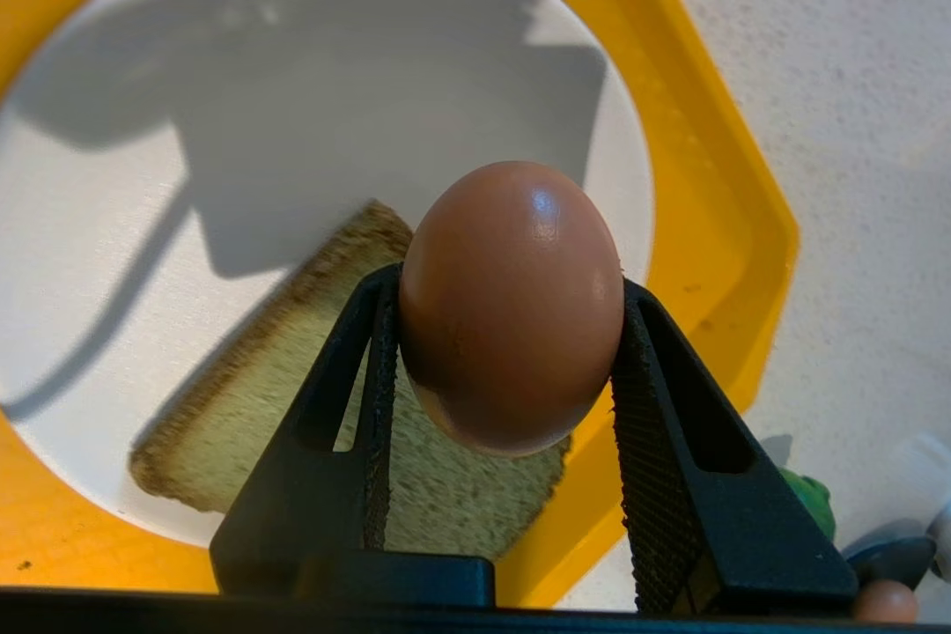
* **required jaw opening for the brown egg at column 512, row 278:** 4.1 cm
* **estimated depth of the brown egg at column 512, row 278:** 9.5 cm
